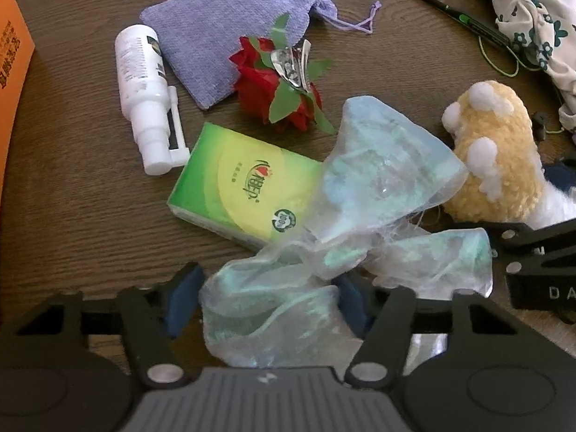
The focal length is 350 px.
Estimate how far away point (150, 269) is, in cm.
16.7
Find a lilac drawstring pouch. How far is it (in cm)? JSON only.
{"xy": [243, 22], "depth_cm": 20.0}
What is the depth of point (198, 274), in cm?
13.9
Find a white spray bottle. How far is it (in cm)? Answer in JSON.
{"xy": [143, 92], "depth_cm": 17.3}
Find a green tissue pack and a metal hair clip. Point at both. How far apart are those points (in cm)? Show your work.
Green tissue pack: pixel (246, 190), depth ≈ 16.6 cm
Metal hair clip: pixel (291, 67), depth ≈ 18.1 cm
Gap in the image plane ≈ 7.0 cm
Depth gap = 18.1 - 16.6 = 1.5 cm
Distance = sqrt(gap in the image plane^2 + depth gap^2) = sqrt(7.0^2 + 1.5^2) = 7.2 cm
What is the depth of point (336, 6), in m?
0.255
